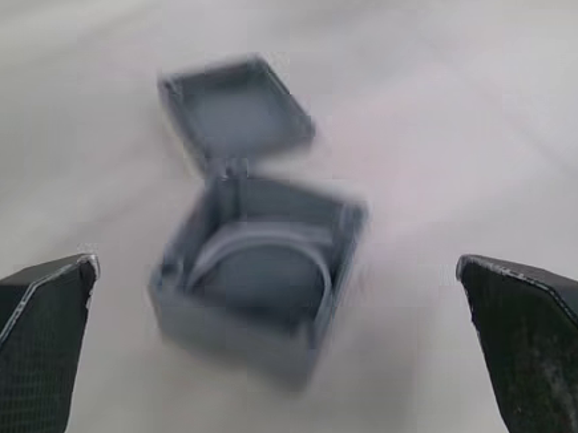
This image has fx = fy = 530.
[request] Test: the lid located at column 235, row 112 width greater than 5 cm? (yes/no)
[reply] yes
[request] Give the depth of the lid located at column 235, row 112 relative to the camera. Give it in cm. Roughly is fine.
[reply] 30 cm
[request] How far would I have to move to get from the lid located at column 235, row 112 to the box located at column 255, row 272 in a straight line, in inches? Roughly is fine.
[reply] 5 in
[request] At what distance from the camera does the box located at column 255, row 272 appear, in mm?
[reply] 196 mm
